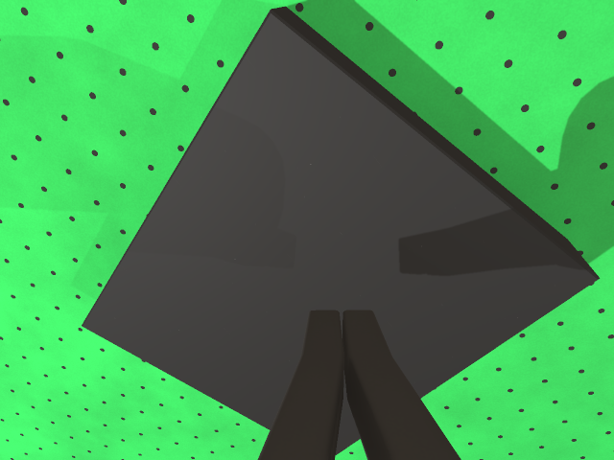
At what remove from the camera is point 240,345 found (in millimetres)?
200

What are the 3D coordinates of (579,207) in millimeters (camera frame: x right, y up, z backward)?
(117, 10, -178)

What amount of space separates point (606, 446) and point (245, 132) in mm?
281

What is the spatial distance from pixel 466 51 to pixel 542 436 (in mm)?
232

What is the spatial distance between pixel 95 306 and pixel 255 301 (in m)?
0.079

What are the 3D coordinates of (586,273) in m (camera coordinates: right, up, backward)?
(0.107, -0.017, -0.159)

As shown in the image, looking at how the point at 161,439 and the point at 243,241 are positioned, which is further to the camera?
the point at 161,439

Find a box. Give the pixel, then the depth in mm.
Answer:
[325, 234], 163 mm

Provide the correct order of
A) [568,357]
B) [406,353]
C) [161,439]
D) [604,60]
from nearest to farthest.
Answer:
[604,60], [406,353], [568,357], [161,439]

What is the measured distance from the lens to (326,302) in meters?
0.180

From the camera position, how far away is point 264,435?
28.5cm

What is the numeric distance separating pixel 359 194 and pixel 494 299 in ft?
0.239

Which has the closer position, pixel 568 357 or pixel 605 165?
pixel 605 165

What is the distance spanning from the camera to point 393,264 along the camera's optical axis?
6.56 inches

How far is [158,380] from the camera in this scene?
269 mm

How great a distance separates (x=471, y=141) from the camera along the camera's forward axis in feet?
0.556

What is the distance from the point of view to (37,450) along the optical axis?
329 mm

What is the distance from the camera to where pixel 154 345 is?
0.678ft
